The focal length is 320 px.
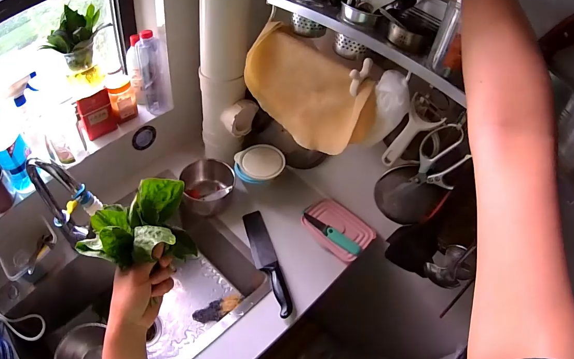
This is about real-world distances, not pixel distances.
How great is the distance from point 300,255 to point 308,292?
0.311 feet

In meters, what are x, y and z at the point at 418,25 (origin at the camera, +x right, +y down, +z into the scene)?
(0.223, -0.262, 0.463)

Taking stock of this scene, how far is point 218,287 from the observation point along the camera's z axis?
87.1cm

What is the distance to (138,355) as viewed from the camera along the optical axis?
0.978ft

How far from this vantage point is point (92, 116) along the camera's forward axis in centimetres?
68.8

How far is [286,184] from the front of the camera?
881 mm

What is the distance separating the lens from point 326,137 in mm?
569

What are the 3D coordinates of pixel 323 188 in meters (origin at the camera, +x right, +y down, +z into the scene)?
(0.100, 0.023, 0.878)

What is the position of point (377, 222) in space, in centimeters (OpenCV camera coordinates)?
(24.7, 11.4, 84.0)

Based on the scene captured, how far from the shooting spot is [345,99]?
505mm

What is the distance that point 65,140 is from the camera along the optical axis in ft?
1.96

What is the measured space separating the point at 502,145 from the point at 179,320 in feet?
2.80

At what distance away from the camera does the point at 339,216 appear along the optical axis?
819mm

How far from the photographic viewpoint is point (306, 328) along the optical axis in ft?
4.50

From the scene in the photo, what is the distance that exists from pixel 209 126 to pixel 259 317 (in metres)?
0.49
